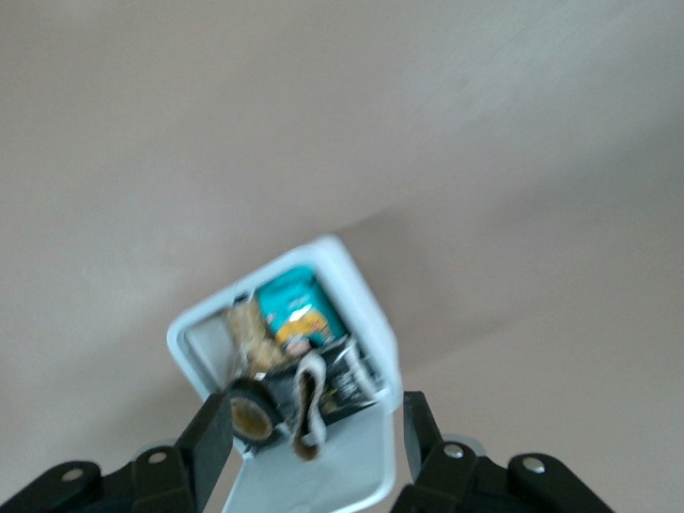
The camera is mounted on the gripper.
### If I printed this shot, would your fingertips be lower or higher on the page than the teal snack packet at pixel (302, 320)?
The fingertips are lower in the shot.

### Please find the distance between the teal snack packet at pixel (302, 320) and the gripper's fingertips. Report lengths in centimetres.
Around 16.2 cm to the teal snack packet at pixel (302, 320).

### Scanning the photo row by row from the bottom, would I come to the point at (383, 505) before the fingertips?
Yes.

